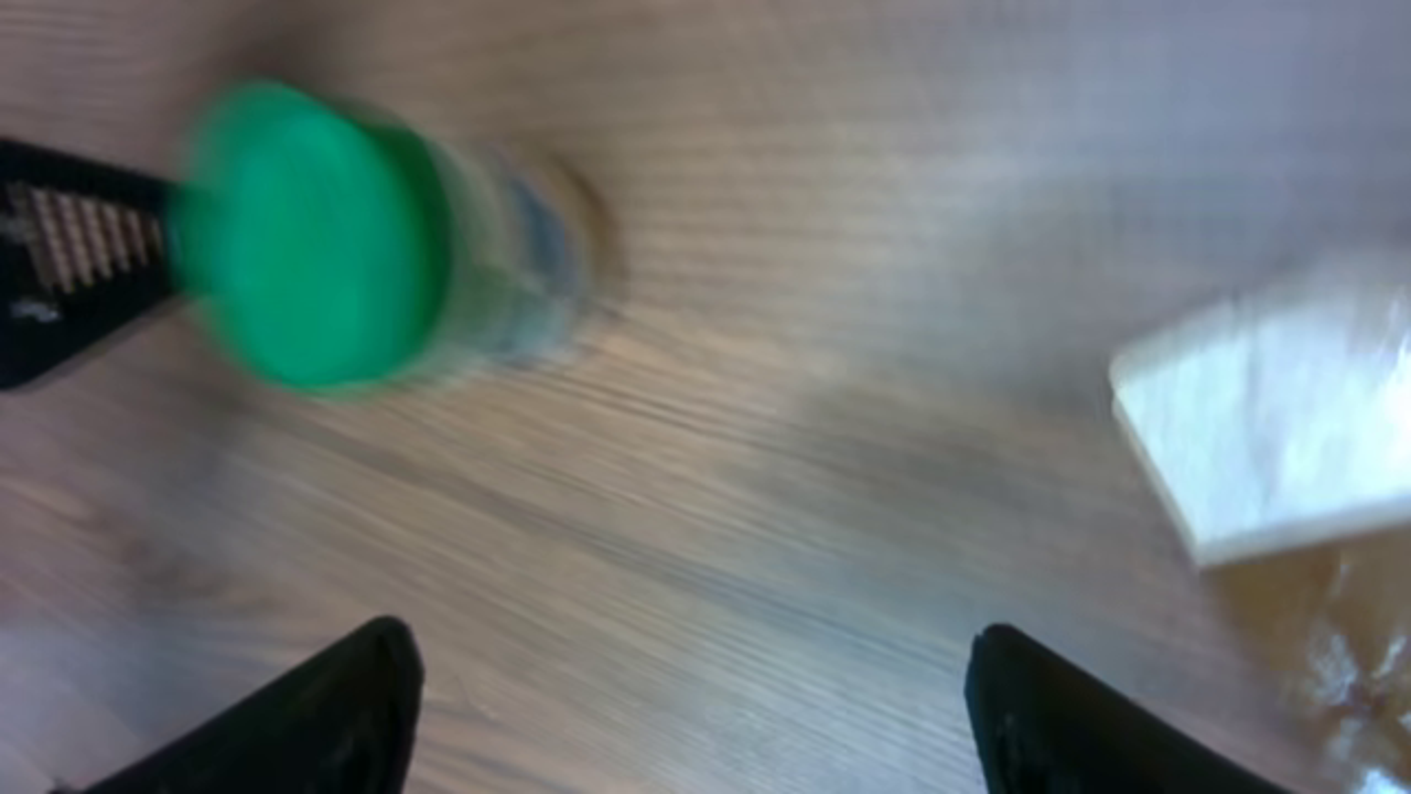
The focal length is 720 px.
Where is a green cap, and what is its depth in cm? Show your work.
Position in the image: (311, 212)
Endpoints: (267, 378), (353, 119)
Apparent size = sqrt((353 - 267)**2 + (378 - 119)**2) = 273 px
Physical size ~ 6.3 cm
Depth = focal length * physical size / apparent size = 720 * 6.3 / 273 = 16.6 cm
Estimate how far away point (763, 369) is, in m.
0.207
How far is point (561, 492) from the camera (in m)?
0.244
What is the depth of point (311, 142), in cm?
15.0
